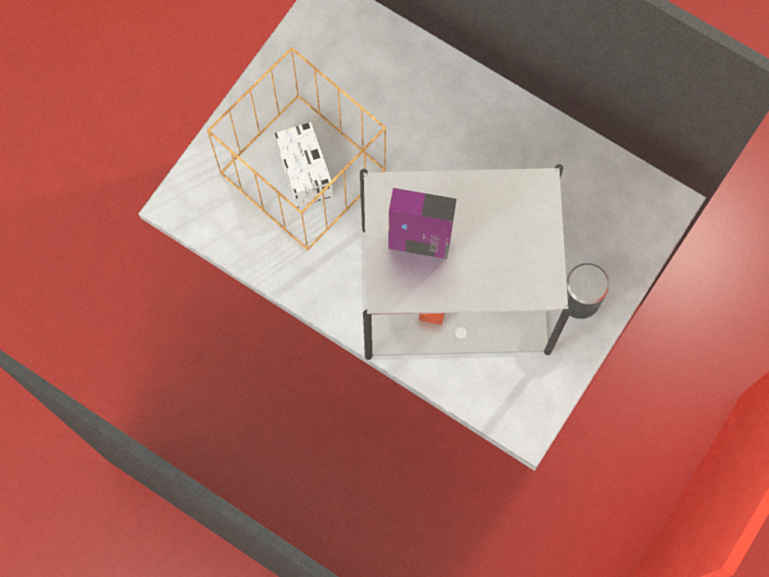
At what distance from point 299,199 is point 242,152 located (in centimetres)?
15.7

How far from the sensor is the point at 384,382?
11.514 feet

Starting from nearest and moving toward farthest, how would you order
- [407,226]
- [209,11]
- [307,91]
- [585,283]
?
[407,226] < [585,283] < [307,91] < [209,11]

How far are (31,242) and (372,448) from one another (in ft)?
3.30

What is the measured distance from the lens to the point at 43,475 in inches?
135.61

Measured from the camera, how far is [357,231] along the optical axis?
262.5 centimetres

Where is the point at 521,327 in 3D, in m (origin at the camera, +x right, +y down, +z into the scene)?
(0.245, 0.071, 2.566)

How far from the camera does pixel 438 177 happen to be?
2343 millimetres

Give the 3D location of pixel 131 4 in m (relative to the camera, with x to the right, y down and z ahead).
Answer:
(-0.668, -0.749, 3.790)

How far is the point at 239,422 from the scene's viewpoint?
11.421 ft

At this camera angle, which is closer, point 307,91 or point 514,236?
point 514,236

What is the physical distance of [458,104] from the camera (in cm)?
269.4

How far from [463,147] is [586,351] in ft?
1.46

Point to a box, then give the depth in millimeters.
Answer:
[420,222], 2155 millimeters

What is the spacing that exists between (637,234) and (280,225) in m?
0.65

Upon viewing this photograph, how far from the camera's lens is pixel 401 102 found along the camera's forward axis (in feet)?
8.84

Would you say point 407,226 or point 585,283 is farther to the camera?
point 585,283

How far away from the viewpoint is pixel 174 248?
3.60 metres
